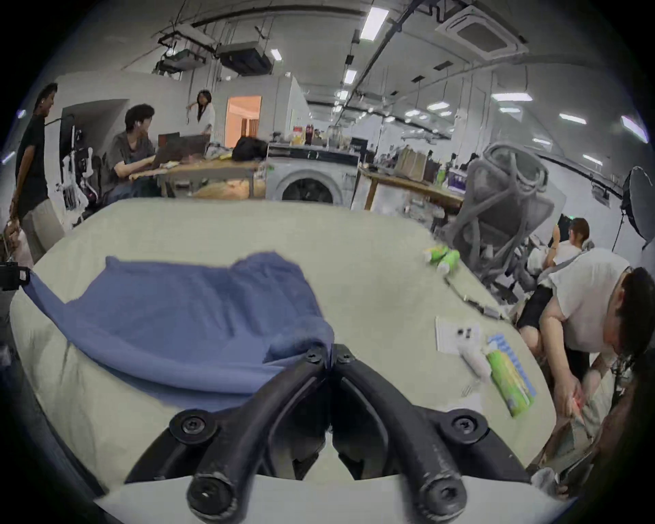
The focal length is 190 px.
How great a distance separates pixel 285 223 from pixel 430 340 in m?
0.584

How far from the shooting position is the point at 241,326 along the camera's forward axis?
0.294 meters

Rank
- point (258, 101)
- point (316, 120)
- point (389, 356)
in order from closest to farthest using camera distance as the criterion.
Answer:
point (389, 356) < point (258, 101) < point (316, 120)

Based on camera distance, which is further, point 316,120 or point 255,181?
point 316,120

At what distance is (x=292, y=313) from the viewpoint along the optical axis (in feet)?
1.064

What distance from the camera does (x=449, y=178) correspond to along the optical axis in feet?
4.428

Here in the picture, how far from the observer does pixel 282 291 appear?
14.47 inches

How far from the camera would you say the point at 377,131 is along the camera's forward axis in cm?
645.5

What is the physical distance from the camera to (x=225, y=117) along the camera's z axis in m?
4.283

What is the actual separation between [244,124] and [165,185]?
5.505 metres

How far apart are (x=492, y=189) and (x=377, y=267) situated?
0.790 metres

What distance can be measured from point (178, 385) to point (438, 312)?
0.509 meters

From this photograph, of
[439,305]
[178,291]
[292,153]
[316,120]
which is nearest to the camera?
[178,291]

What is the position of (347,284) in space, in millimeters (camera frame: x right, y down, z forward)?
(45, 51, 441)

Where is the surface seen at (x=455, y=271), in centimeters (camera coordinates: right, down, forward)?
(44.4, 3.1, 58.1)

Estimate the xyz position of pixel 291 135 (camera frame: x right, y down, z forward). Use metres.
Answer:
(-0.261, -0.929, 1.209)

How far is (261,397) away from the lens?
61mm

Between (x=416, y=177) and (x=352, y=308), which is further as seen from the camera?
(x=416, y=177)

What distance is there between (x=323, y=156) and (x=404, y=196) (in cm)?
385.3

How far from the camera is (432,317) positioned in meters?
0.384

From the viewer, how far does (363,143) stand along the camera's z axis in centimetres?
664.2

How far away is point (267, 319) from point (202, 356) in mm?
127

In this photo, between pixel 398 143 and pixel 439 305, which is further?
pixel 398 143
